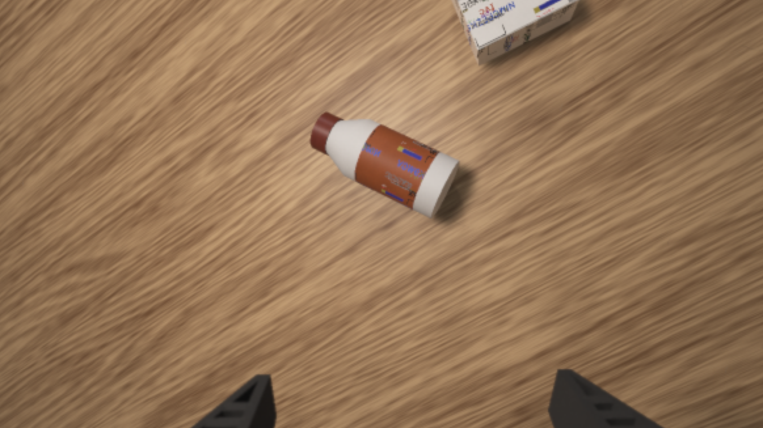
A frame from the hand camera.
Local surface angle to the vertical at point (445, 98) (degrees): 90
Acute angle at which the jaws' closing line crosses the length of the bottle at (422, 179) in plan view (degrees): 26
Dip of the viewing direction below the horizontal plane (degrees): 77
